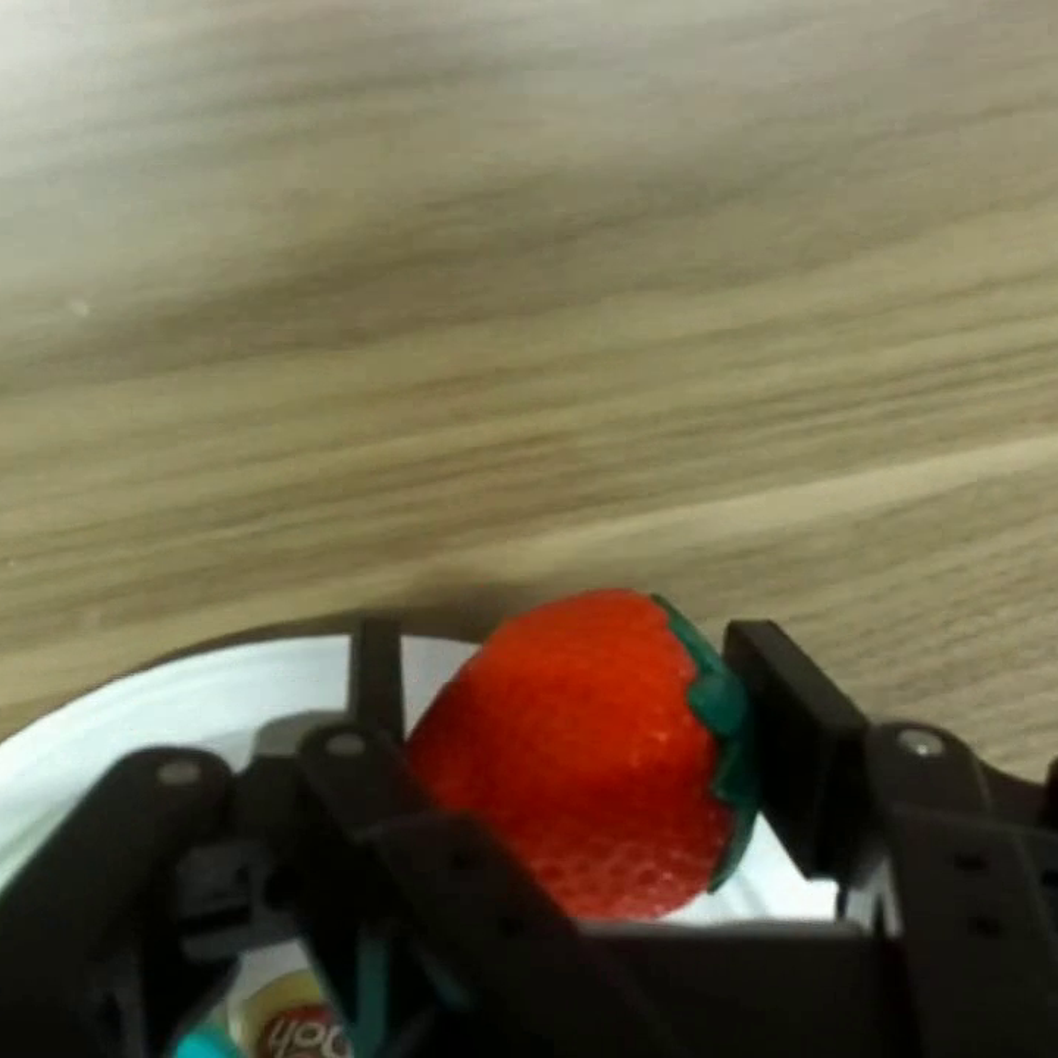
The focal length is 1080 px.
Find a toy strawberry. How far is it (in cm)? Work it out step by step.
Position in the image: (582, 750)
Endpoints: (484, 645), (739, 860)
Apparent size = sqrt((739 - 484)**2 + (860 - 645)**2) = 334 px
Actual size ~ 4.6 cm
Depth = focal length * actual size / apparent size = 1080 * 4.6 / 334 = 14.9 cm
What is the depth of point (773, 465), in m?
0.20
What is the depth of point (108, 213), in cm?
17.8
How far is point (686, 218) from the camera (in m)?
0.18
